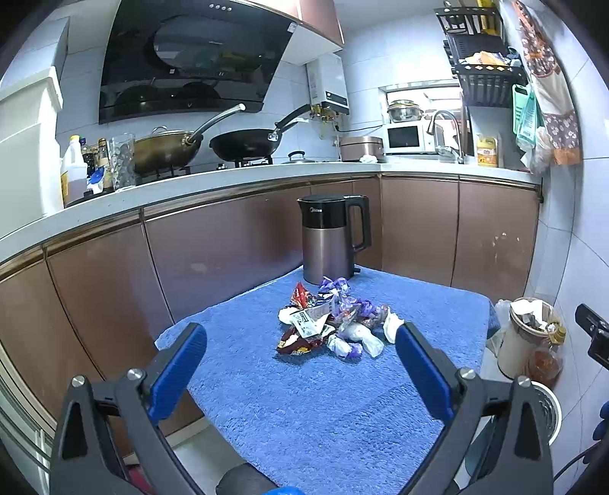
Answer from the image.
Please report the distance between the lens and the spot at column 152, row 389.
Roughly 0.061 m
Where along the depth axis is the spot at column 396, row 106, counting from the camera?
Roughly 1.399 m
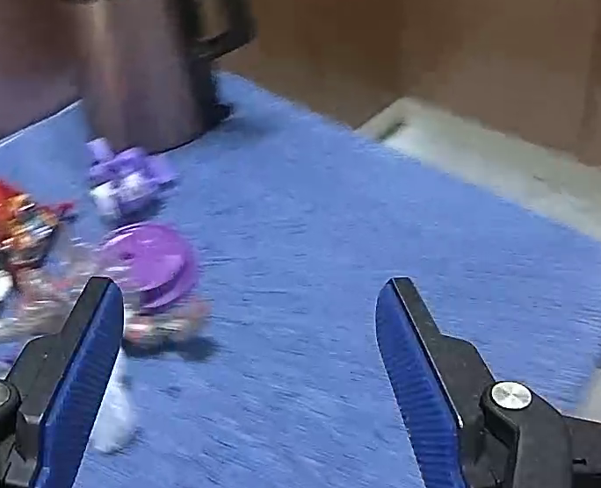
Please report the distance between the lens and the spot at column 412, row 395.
Roughly 0.092 m
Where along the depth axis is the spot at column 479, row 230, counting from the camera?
Roughly 0.405 m
